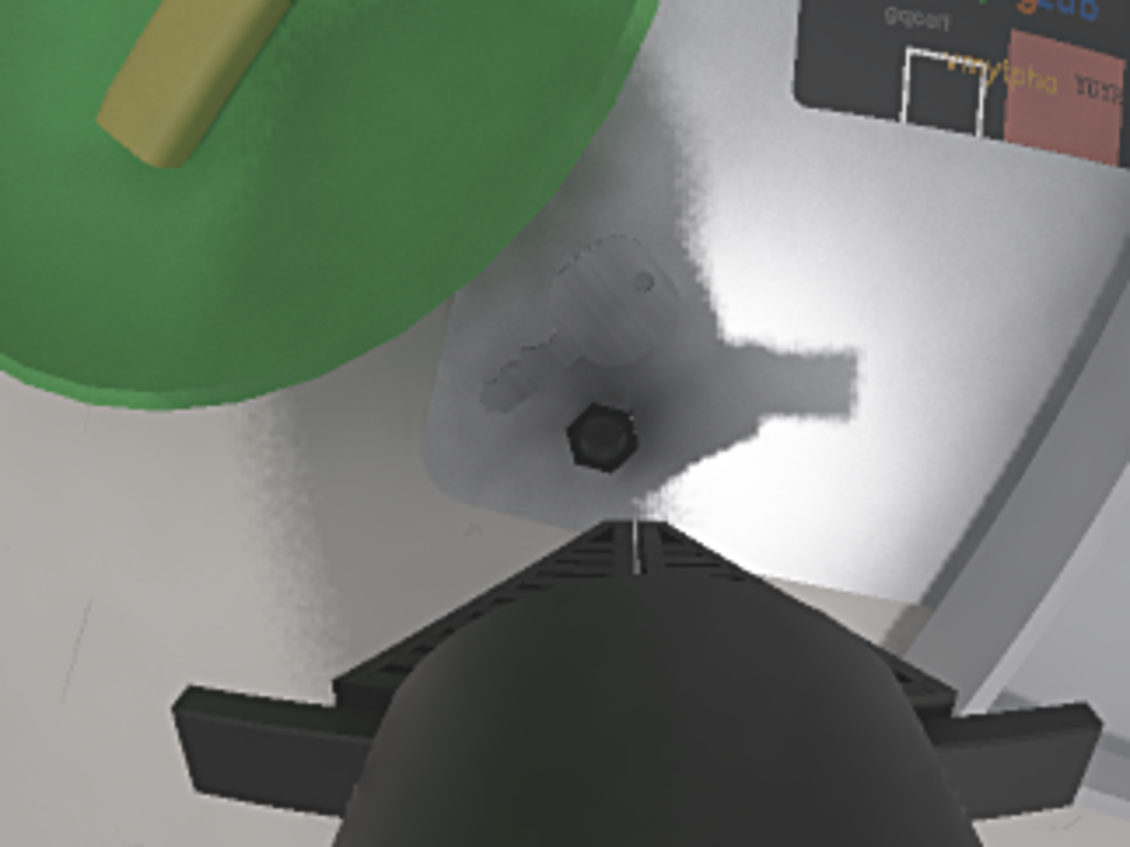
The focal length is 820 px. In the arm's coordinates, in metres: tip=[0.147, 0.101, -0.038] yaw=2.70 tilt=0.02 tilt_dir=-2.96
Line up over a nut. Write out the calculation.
Nut: pixel (585, 449)
Going straight down, the gripper lands at: (631, 498)
Error right in the picture ≈ -0.009 m
Error up in the picture ≈ 0.012 m
Picture right, in the arm's axes = (cos(yaw), sin(yaw)) = (cos(2.70), sin(2.70)) = (-0.904, 0.427)
Picture up, in the arm's axes = (-sin(yaw), cos(yaw)) = (-0.427, -0.904)
Move = error right * picture right + error up * picture up = -0.009 * (-0.904, 0.427) + 0.012 * (-0.427, -0.904) = (0.003, -0.015) m
Goal = tip + move = (0.147, 0.101) + (0.003, -0.015) = (0.150, 0.086) m
Distance to move = sqrt(0.003^2 + (-0.015)^2) = 0.015 m
Lined up already (within 0.02 m)? 0.015 < 0.02, so yes
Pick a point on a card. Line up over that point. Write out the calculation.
Card: pixel (977, 15)
Going straight down, the gripper lands at: (631, 498)
Error right in the picture ≈ 0.068 m
Error up in the picture ≈ 0.103 m
Picture right, in the arm's axes = (cos(yaw), sin(yaw)) = (cos(2.70), sin(2.70)) = (-0.904, 0.427)
Picture up, in the arm's axes = (-sin(yaw), cos(yaw)) = (-0.427, -0.904)
Move = error right * picture right + error up * picture up = 0.068 * (-0.904, 0.427) + 0.103 * (-0.427, -0.904) = (-0.105, -0.064) m
Goal = tip + move = (0.147, 0.101) + (-0.105, -0.064) = (0.042, 0.037) m
Distance to move = sqrt((-0.105)^2 + (-0.064)^2) = 0.123 m
Lined up already (within 0.02 m)? 0.123 >= 0.02, so no
